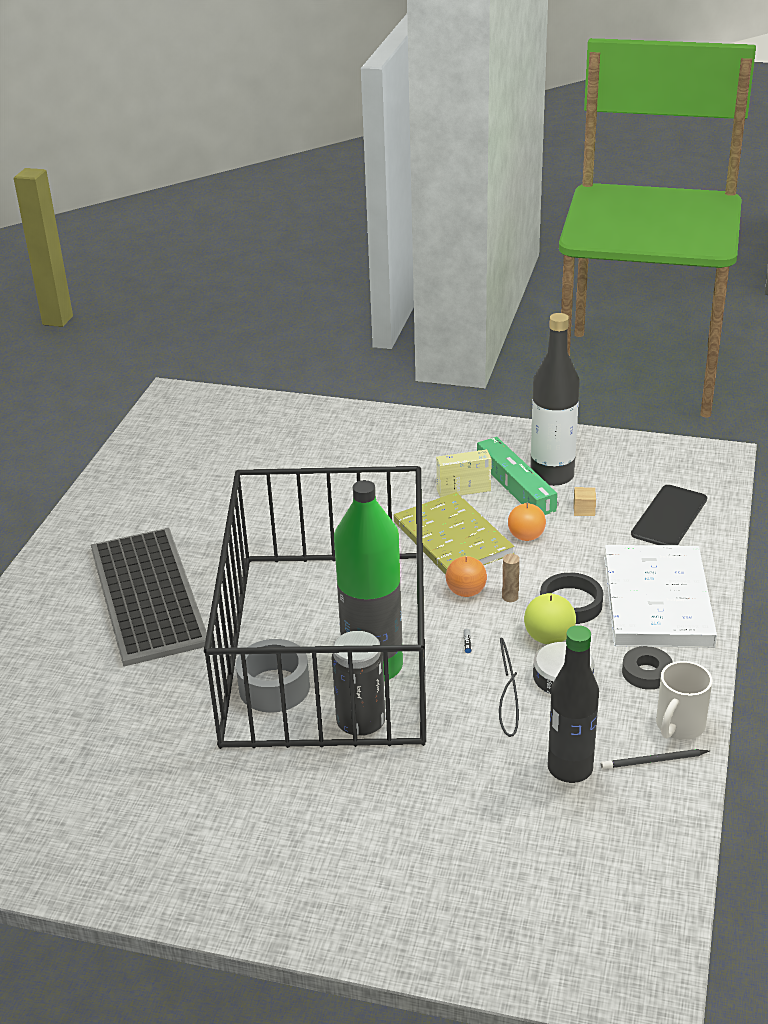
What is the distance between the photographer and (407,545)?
2240mm

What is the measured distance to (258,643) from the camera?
1.983 meters

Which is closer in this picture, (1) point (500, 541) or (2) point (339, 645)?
(2) point (339, 645)

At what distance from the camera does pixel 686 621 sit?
2.027 m

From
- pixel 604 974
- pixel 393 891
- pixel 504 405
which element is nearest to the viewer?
pixel 604 974

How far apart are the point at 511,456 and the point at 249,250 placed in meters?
2.438

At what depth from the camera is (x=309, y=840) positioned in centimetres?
174.7

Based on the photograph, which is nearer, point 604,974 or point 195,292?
point 604,974

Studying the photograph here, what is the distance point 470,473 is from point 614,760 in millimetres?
653

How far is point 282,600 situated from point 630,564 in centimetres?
53.9

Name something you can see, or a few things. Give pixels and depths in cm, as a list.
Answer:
- bottle (369, 572): 186.0 cm

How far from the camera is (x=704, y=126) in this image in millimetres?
5362

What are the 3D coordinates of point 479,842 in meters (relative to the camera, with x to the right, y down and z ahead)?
(0.119, 0.413, 1.735)

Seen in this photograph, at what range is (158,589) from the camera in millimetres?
2144

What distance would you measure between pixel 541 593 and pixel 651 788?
391 mm

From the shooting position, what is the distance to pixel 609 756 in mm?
1847

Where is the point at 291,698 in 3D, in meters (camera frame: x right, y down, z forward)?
(-0.129, 0.260, 1.932)

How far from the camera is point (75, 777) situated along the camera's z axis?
1.848 meters
